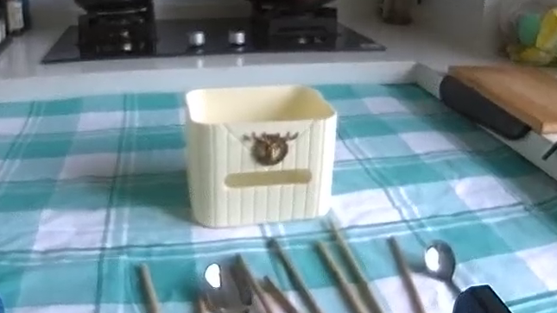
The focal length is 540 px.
### Is the cream utensil holder at 262,147's width bigger than 40 centimetres? Reply YES or NO.
NO.

### What's the range from the camera to the metal spoon at 228,291? Give it in cm.
46.9 centimetres.

### How much is the distance from the cream utensil holder at 262,147 to the metal spoon at 228,291? Give it in cm.
16.4 centimetres.

